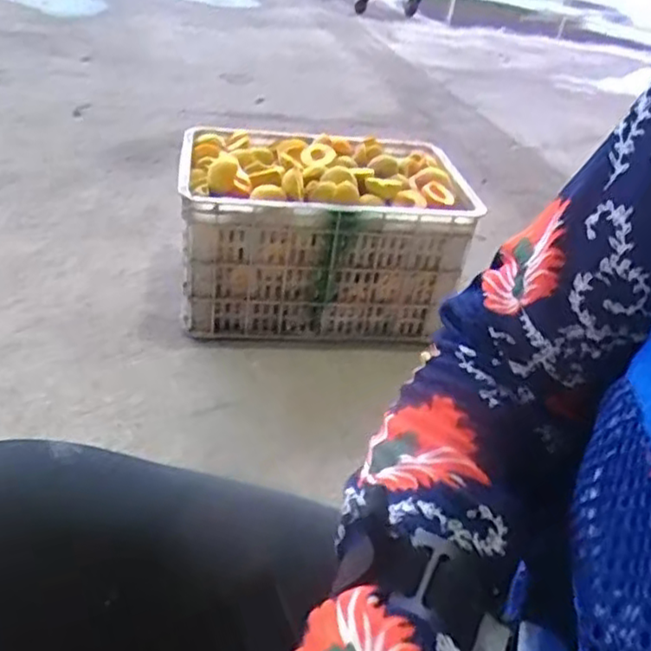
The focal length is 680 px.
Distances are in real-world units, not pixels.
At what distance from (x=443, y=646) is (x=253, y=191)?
97.6cm

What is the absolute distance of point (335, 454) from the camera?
1069 mm

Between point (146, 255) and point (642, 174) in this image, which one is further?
point (146, 255)

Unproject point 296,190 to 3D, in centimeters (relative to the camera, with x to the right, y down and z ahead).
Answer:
(-5.1, -23.5, 118.3)

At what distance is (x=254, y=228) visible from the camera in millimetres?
1149

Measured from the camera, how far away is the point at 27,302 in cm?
124.2

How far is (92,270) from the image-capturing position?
1371mm

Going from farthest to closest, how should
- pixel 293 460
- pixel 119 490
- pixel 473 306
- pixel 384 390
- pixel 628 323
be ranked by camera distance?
pixel 384 390 → pixel 293 460 → pixel 119 490 → pixel 473 306 → pixel 628 323

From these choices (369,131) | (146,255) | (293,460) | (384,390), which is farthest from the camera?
(369,131)

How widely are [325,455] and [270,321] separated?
308mm

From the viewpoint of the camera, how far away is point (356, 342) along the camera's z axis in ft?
4.276

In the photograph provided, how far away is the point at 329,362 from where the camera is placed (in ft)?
4.096

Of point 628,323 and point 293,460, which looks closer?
point 628,323

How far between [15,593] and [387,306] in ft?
3.271

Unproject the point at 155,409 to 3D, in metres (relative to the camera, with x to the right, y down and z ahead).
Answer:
(-0.274, 0.136, 1.094)

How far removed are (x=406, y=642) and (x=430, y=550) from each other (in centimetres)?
4.1

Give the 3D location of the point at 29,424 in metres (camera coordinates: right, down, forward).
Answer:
(-0.464, 0.155, 1.062)

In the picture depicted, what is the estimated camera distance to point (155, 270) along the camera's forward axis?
4.627ft

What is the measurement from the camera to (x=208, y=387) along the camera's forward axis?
114.5cm

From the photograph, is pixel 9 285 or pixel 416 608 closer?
pixel 416 608

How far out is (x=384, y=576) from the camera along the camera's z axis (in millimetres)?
247

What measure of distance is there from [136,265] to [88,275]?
99 millimetres

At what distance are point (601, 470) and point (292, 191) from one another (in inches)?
38.68
